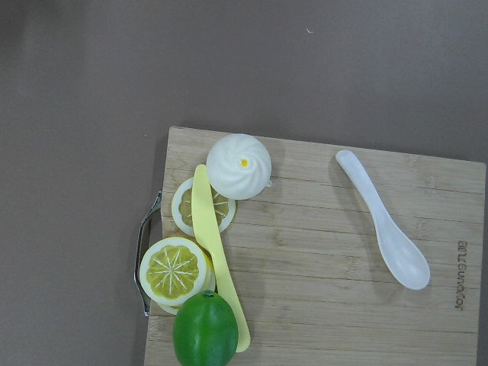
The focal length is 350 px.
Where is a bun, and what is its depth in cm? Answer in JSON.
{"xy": [238, 167], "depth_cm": 30.2}
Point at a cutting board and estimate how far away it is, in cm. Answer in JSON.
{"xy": [305, 306], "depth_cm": 34.2}
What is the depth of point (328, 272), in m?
0.347
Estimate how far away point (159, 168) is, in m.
0.346
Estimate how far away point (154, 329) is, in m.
0.324
